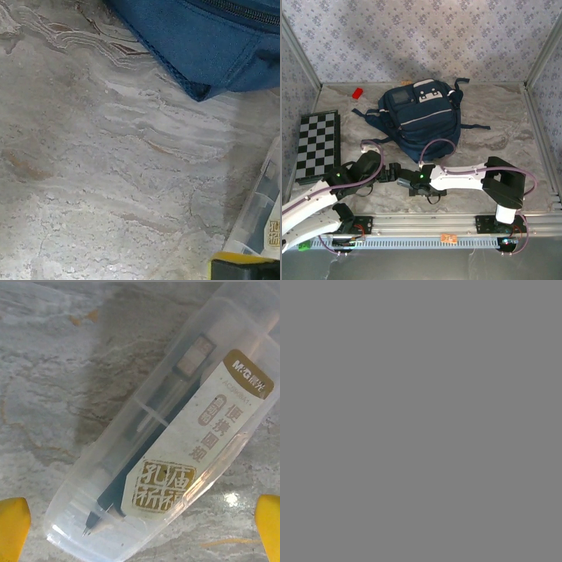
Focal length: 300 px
fingertip distance (the student bag at pixel column 246, row 26)	6.3 inches.
